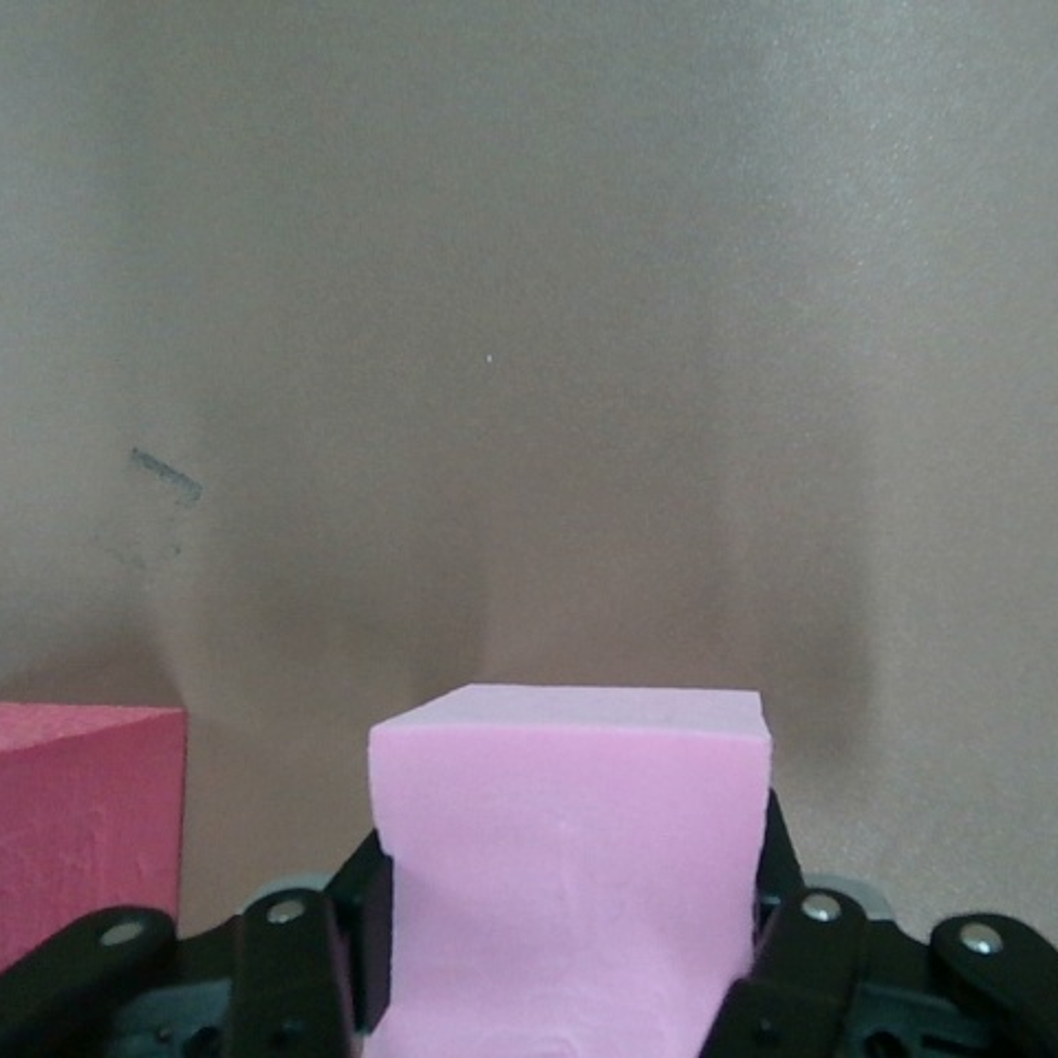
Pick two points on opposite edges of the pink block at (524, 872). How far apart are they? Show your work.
Physical size ≈ 5.3 cm
Edge pixels: (398, 871), (752, 876)
Apparent size = √((752 − 398)² + (876 − 871)²) = 354 px
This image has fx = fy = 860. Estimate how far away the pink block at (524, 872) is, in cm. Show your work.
Distance = focal length × physical size / apparent size = 860 × 5.3 / 354 = 12.9 cm
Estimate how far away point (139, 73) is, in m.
0.201
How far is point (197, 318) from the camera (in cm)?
19.7
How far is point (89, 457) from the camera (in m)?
0.198
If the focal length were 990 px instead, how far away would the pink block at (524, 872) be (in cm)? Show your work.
Distance = focal length × physical size / apparent size = 990 × 5.3 / 354 = 14.8 cm
